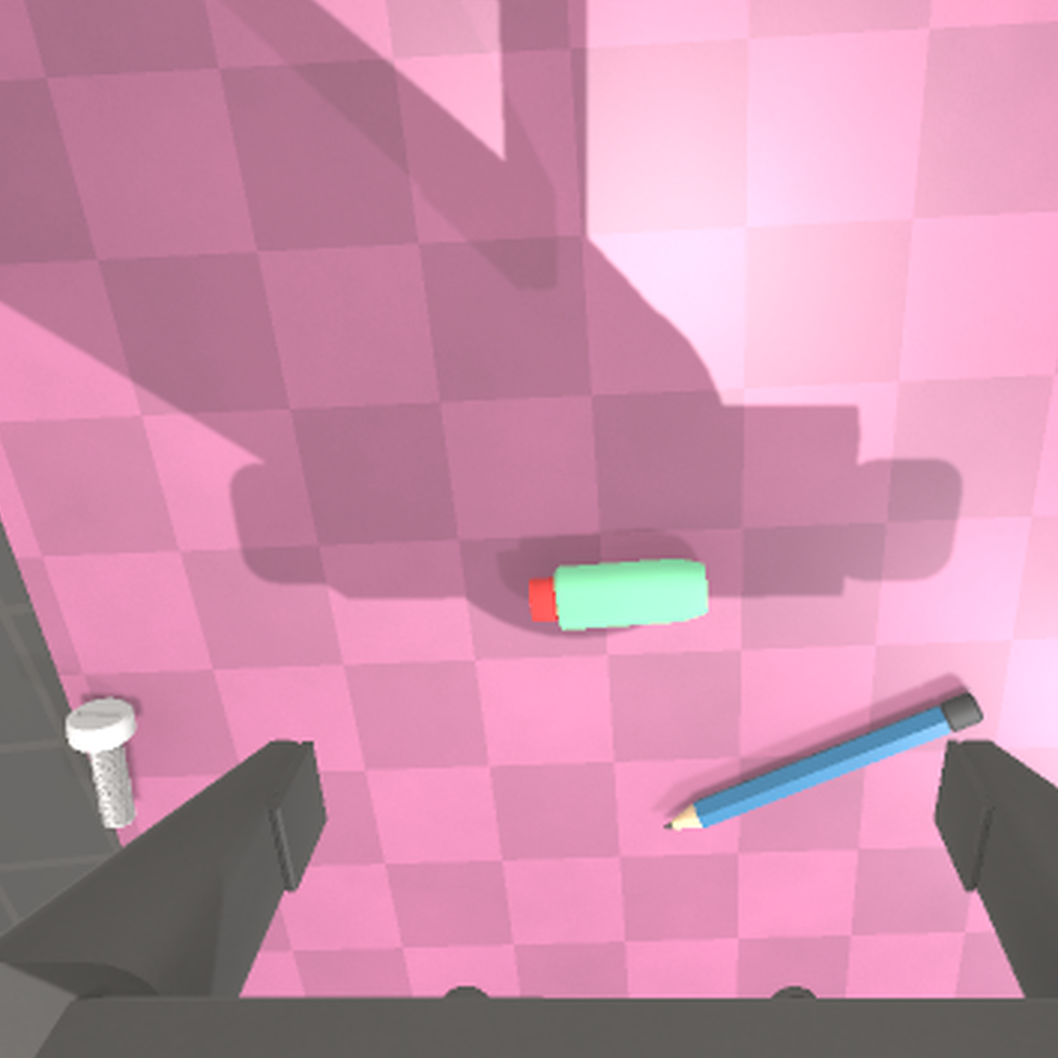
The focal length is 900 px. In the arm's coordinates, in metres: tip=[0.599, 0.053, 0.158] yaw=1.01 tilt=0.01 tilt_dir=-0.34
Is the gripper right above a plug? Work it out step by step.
Plug: at (620, 593)
Going straight down, the gripper lands at: (627, 586)
Offset right in the picture ≈ -0.001 m
Offset up in the picture ≈ -0.002 m
Picture right, in the arm's axes = (cos(yaw), sin(yaw)) = (cos(1.01), sin(1.01)) = (0.532, 0.847)
Picture up, in the arm's axes = (-sin(yaw), cos(yaw)) = (-0.847, 0.532)
Move = offset right × picture right + offset up × picture up = -0.001 × (0.532, 0.847) + (-0.002) × (-0.847, 0.532) = (0.001, -0.002) m
Target = tip + move = (0.599, 0.053) + (0.001, -0.002) = (0.600, 0.051) m
Distance to move = √(0.001² + (-0.002)²) = 0.002 m
Lined up (within 0.02 m)? 0.002 < 0.02, so yes
